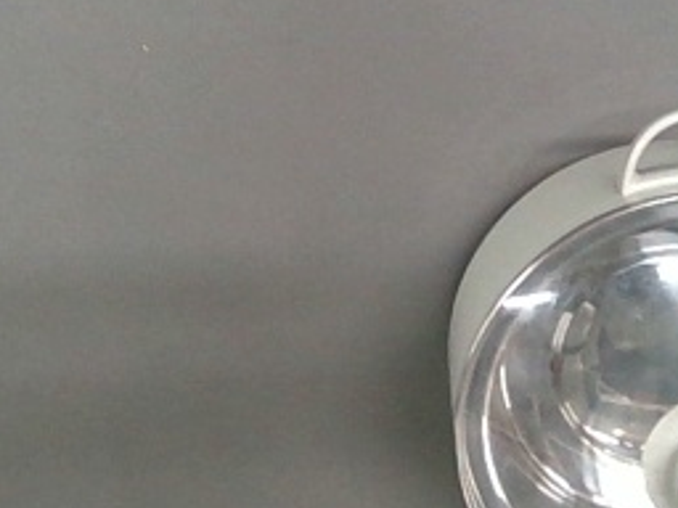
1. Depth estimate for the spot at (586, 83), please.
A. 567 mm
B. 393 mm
A.
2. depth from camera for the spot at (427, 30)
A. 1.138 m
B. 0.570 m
B.
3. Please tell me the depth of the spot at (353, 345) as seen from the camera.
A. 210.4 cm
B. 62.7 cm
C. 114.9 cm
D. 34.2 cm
B.
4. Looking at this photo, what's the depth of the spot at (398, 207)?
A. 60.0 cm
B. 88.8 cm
A.
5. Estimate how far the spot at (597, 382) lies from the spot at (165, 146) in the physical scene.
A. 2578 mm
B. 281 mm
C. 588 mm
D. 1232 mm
B.
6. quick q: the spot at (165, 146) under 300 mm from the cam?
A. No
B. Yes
A.
